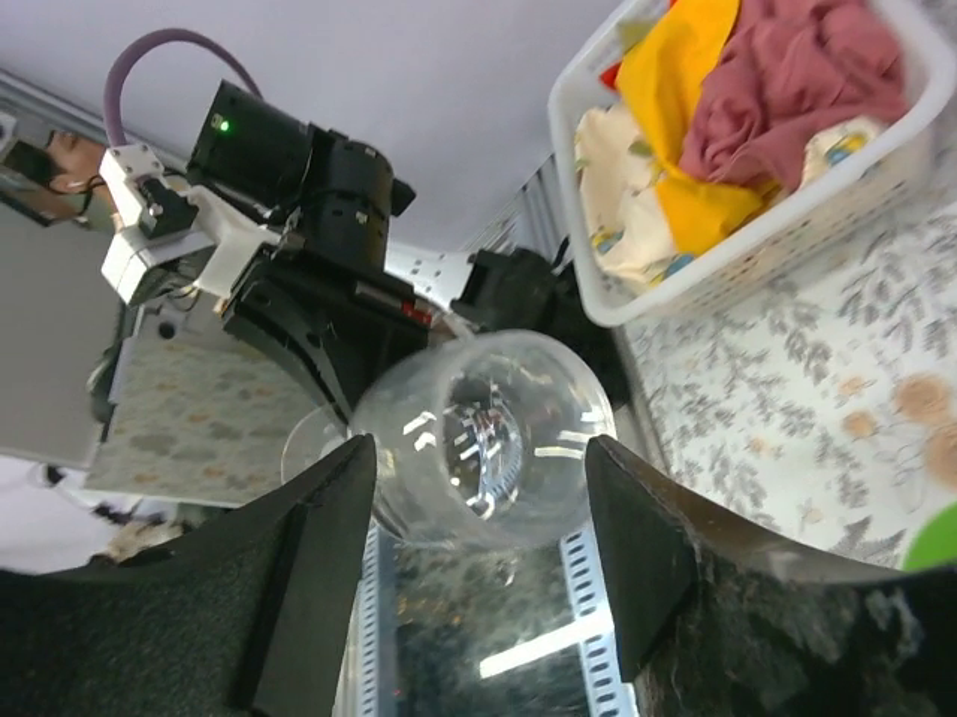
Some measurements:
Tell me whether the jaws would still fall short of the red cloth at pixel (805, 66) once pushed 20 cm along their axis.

Yep.

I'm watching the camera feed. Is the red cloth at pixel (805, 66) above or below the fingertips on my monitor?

Above.

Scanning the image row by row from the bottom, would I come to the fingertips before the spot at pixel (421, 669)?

Nope.

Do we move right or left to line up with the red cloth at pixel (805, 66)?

right

